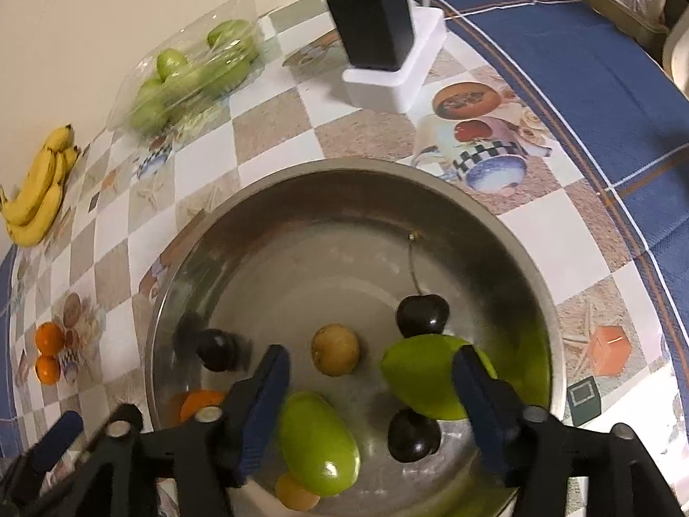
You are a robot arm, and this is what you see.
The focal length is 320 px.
### Which way, right or left in the image, would the stemmed cherry @ (421, 314) be shoved if the small orange-yellow fruit @ (296, 493) were pushed straight into it?
right

### From the viewpoint of someone facing the lens, which side is the green mango @ (423, 374) on when compared to the small orange-yellow fruit @ (296, 493), right or left?
left

